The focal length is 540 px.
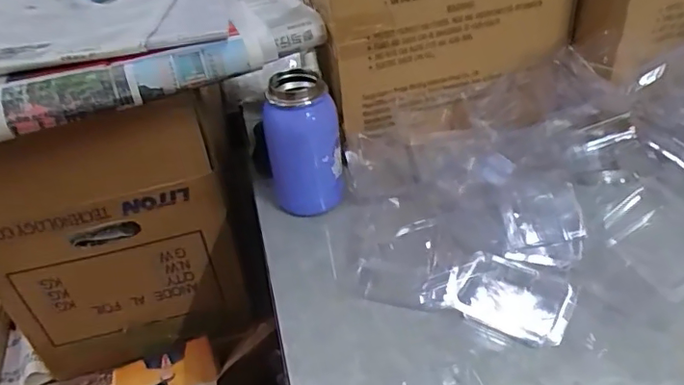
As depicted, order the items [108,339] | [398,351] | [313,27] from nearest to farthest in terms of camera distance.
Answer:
[398,351]
[313,27]
[108,339]

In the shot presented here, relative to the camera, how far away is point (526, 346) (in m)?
0.432

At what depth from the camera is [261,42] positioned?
542mm

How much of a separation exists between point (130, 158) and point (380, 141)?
294mm

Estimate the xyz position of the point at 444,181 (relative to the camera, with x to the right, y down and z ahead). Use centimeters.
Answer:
(10.4, -1.1, 54.9)

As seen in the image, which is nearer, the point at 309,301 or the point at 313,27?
the point at 309,301

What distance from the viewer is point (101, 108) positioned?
0.504m

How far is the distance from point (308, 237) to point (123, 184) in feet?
0.839

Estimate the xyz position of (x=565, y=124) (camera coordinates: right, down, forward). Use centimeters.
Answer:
(24.6, -7.5, 59.4)

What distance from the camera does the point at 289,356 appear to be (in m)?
0.448

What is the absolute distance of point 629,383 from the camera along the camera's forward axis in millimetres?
398

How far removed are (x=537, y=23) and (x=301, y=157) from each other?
0.305m

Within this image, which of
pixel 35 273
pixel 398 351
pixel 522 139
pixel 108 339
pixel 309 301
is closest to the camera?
pixel 398 351

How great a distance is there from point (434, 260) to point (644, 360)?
0.180 m

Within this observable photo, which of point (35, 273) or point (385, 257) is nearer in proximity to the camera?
point (385, 257)

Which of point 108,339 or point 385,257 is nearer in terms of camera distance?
point 385,257

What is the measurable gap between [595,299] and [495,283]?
0.082m

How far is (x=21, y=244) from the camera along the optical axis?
68.4 centimetres

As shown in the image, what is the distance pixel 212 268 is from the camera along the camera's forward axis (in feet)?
2.557

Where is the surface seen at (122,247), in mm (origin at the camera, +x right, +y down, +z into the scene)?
(-291, 74, 717)

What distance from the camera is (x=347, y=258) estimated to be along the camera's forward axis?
51.9 cm

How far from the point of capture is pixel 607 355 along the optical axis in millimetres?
415
